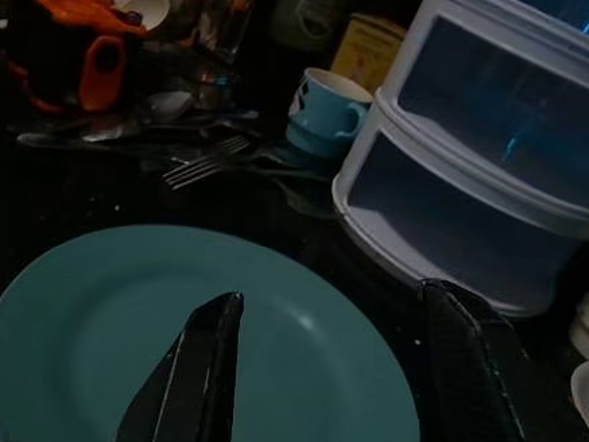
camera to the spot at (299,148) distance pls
62.1 centimetres
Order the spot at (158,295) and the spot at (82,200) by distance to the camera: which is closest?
the spot at (158,295)
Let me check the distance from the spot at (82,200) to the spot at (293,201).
19.2 centimetres
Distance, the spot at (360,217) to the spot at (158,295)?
23.3 centimetres
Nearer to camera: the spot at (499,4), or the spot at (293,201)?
the spot at (499,4)
